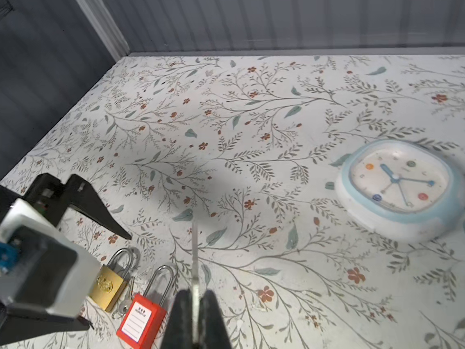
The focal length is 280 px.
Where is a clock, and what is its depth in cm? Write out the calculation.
Pixel: (401, 190)
Edges: (384, 236), (418, 146)
Apparent span = sqrt((418 - 384)^2 + (236 - 146)^2) = 96 px
True span ≈ 10.0 cm
Distance from the camera = focal length * true span / apparent span = 280 * 10.0 / 96 = 29.2 cm
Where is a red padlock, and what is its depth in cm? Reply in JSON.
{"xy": [144, 318], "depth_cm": 31.0}
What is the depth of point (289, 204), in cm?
34.7
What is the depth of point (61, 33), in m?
0.80
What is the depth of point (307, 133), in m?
0.41
